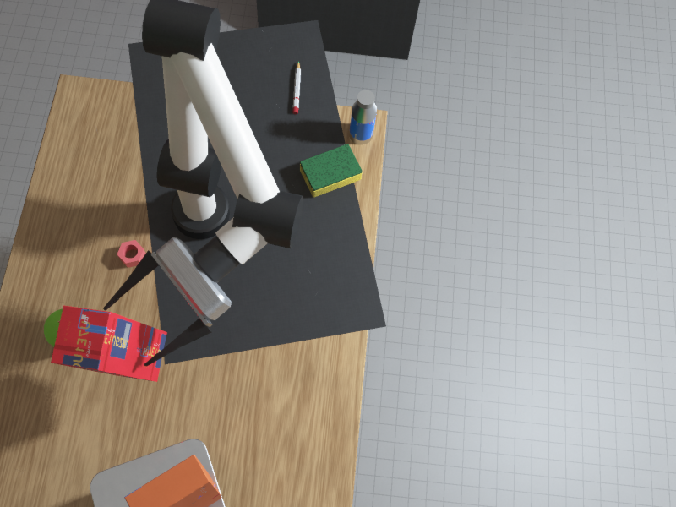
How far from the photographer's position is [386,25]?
2.51m

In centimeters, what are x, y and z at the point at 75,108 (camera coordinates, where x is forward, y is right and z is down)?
(148.2, -47.9, -26.4)

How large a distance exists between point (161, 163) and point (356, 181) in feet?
1.23

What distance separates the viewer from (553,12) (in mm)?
2764

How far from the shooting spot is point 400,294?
234.5 cm

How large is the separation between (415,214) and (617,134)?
72.1cm

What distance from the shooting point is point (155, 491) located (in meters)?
0.96

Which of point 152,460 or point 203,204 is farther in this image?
point 203,204

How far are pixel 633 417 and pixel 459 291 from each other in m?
0.59

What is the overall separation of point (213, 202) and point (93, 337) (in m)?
0.40

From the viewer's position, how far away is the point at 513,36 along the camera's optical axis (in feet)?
8.91

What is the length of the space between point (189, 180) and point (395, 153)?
1374 millimetres

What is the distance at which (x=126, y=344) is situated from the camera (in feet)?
3.52

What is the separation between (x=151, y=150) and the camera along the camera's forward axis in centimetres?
145.6

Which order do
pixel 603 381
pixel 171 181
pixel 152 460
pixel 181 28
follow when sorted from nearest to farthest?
1. pixel 181 28
2. pixel 152 460
3. pixel 171 181
4. pixel 603 381

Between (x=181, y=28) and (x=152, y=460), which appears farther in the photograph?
(x=152, y=460)

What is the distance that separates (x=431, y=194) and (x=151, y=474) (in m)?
1.52

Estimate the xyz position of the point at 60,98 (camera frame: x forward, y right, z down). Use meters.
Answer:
(1.489, -0.509, -0.284)

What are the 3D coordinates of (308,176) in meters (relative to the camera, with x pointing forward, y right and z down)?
(1.415, -0.052, -0.135)

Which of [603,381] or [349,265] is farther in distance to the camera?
[603,381]

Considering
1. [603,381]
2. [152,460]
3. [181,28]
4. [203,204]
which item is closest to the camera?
[181,28]

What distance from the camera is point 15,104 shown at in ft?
8.29

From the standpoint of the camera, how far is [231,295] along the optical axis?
1358 mm
